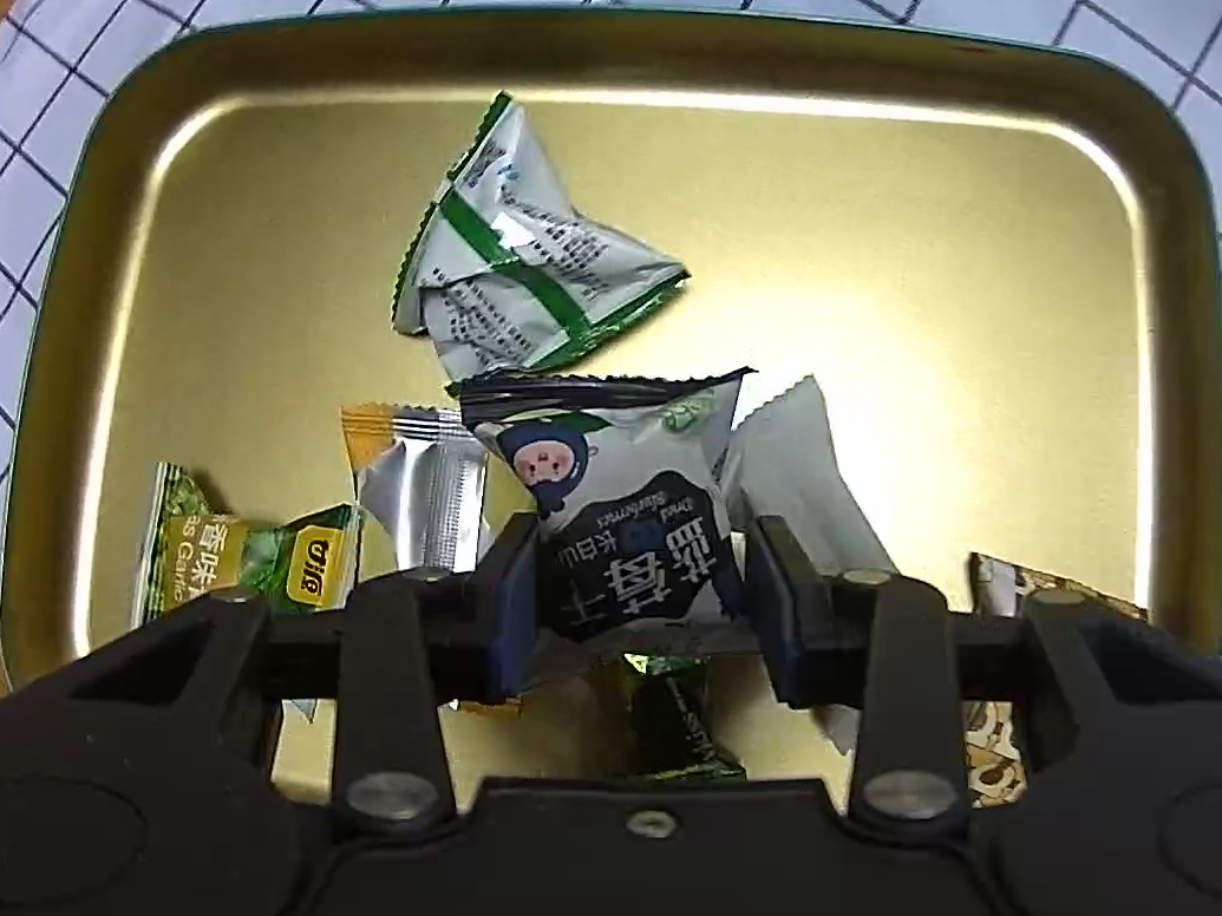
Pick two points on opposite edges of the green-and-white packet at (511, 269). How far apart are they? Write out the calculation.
Real span ~ 5.4 cm
Endpoints: (436, 195), (593, 350)
Apparent span = sqrt((593 - 436)**2 + (350 - 195)**2) = 221 px
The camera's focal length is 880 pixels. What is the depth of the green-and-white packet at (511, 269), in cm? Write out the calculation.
Depth = focal length * real span / apparent span = 880 * 5.4 / 221 = 21.5 cm
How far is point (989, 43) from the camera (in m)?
0.201
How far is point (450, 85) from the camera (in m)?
0.237
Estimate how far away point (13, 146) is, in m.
0.249
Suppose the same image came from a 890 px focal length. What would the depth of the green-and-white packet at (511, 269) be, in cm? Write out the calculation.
Depth = focal length * real span / apparent span = 890 * 5.4 / 221 = 21.7 cm
